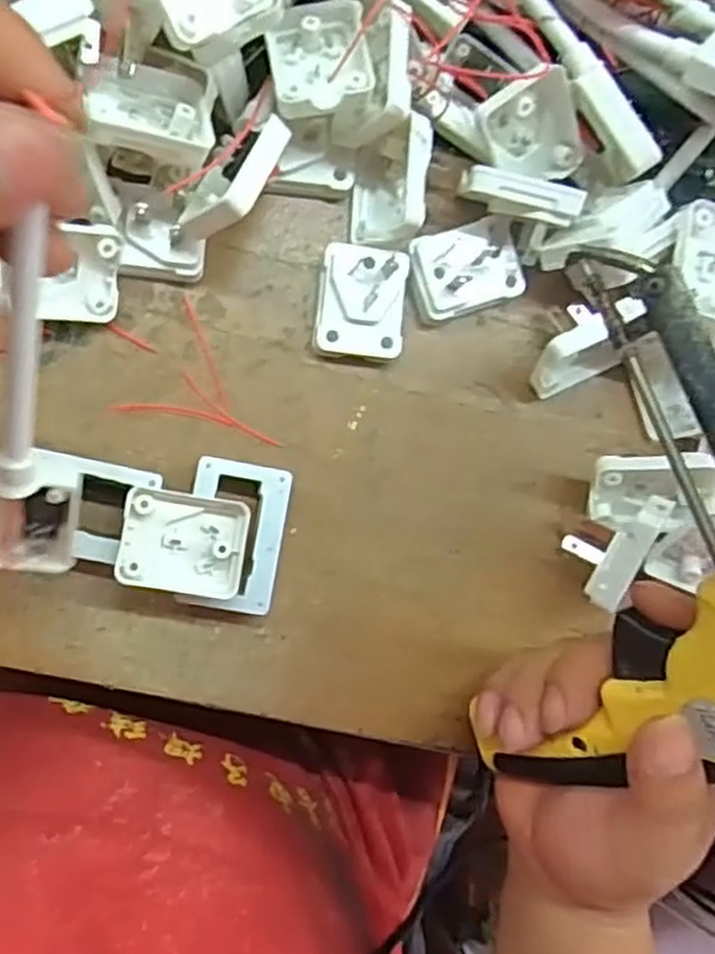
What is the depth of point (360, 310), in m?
0.325
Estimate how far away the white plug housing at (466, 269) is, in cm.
33.8
